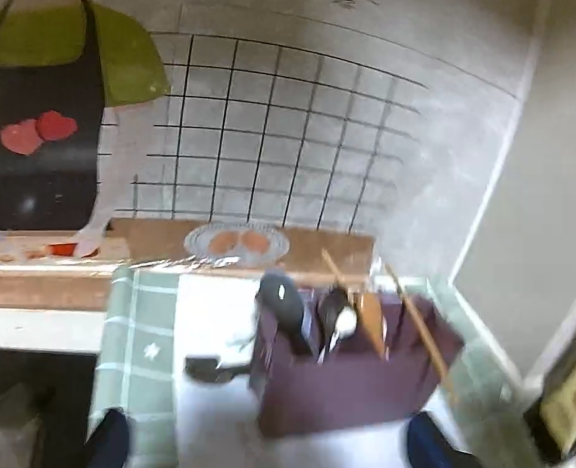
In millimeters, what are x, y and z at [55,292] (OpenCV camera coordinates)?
(-266, 58, 376)

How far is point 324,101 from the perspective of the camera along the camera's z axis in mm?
362

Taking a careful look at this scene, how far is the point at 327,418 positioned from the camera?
30.2cm

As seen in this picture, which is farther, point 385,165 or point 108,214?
point 385,165

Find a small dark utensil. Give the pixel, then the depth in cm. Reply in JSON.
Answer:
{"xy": [212, 369], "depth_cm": 35.6}

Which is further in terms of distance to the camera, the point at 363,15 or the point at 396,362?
the point at 363,15

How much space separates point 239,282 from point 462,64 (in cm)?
35.6

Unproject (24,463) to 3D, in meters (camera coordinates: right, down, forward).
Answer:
(-0.210, 0.171, 0.206)

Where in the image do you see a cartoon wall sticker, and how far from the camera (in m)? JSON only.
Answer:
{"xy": [36, 103], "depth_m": 0.292}

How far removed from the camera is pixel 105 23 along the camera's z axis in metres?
0.277

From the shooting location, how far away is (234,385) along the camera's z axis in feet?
1.144

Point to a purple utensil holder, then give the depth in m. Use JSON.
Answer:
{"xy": [346, 383], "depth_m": 0.282}

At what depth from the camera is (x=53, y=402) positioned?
27.4cm

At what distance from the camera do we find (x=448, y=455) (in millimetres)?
79

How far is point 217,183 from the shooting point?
1.249 feet

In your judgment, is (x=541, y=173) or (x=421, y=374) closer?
(x=421, y=374)

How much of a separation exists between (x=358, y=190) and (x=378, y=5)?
20.6 centimetres

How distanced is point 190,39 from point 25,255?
290mm

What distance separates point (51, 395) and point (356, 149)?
0.391 m

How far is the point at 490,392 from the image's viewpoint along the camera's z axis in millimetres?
366
